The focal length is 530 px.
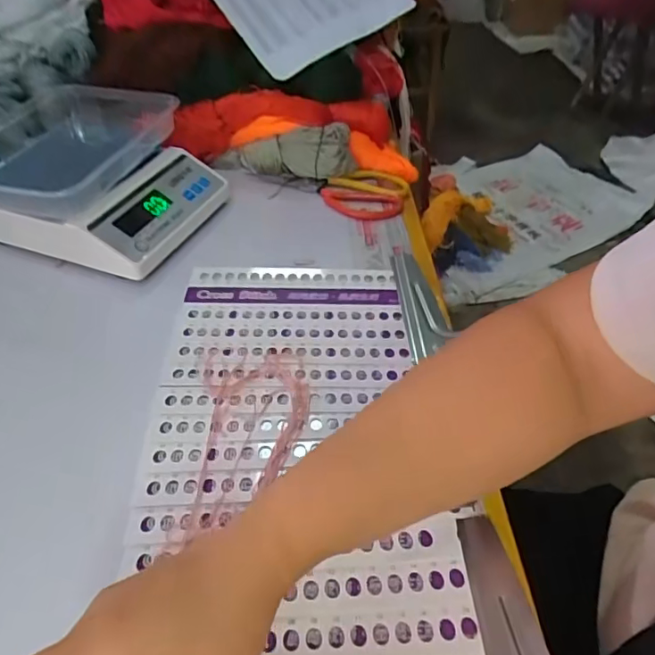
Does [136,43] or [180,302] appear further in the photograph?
[136,43]

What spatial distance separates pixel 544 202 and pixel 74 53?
1463 mm

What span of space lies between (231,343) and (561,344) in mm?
299

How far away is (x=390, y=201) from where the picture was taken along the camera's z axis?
2.184 feet

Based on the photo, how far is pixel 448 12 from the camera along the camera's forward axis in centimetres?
231.4

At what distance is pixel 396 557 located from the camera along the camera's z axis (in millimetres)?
356

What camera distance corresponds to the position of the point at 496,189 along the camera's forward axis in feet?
5.859

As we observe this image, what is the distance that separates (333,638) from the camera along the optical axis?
322mm

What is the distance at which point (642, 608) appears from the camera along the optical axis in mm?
352

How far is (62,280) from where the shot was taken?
55.6 centimetres

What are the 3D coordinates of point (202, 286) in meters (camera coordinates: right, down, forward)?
(-0.131, -0.043, 0.559)

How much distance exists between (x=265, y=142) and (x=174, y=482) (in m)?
0.471

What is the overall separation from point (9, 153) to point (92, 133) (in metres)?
0.100

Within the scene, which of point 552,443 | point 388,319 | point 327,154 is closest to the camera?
point 552,443

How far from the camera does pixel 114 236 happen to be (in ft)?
1.795

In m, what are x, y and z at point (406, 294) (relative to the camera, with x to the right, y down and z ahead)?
(0.079, -0.034, 0.536)

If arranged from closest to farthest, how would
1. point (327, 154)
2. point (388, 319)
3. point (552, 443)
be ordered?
point (552, 443) < point (388, 319) < point (327, 154)

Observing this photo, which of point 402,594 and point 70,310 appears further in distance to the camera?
point 70,310

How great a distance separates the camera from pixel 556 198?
5.726 ft

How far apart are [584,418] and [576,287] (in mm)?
76

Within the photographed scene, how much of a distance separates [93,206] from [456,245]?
1.163 metres

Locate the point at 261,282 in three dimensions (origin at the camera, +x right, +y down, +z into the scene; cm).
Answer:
(-6.9, -4.7, 56.0)

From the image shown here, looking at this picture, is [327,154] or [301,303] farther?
[327,154]
